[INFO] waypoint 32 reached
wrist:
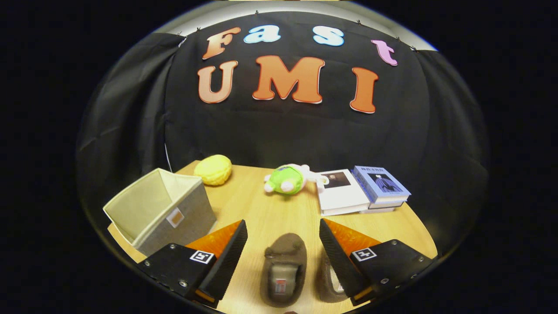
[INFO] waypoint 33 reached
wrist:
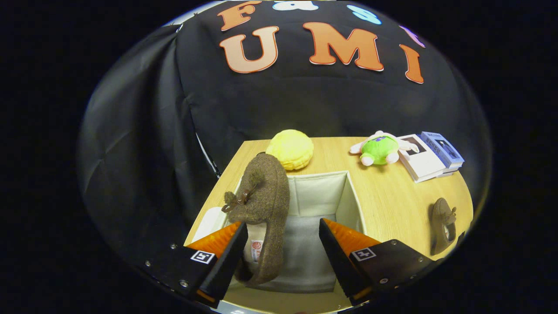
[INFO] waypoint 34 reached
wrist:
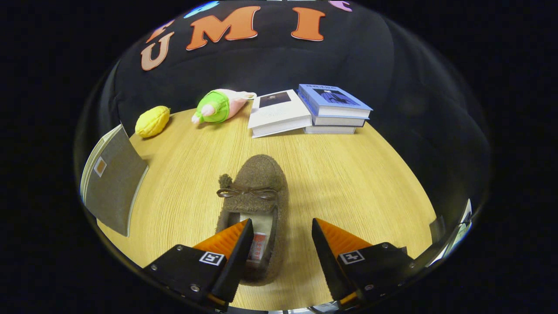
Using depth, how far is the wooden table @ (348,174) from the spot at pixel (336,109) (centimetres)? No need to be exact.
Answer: 19 centimeters
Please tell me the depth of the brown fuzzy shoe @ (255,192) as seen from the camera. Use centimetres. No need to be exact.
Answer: 16 centimeters
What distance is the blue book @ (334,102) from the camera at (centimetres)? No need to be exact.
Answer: 32 centimeters
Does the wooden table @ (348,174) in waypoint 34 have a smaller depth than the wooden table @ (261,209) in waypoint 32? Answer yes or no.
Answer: yes
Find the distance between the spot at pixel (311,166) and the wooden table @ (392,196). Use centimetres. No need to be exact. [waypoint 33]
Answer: 30 centimeters
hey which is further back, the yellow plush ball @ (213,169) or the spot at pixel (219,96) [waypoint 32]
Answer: the spot at pixel (219,96)
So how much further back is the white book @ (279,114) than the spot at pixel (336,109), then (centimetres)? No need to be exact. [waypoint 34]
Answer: 5 centimeters
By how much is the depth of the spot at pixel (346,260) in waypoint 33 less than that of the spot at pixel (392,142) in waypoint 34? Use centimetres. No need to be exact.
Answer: 59 centimeters
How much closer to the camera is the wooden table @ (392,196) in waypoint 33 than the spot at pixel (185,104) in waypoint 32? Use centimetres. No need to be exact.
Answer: 42 centimeters
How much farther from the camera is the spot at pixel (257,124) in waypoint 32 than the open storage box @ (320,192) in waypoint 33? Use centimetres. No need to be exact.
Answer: 48 centimeters
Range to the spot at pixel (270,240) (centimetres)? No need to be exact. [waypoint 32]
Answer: 31 centimeters
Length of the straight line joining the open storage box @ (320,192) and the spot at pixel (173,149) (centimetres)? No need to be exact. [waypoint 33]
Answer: 83 centimeters
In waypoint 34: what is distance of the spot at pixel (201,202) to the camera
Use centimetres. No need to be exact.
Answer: 22 centimeters
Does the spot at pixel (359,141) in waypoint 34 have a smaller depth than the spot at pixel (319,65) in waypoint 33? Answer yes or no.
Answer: yes
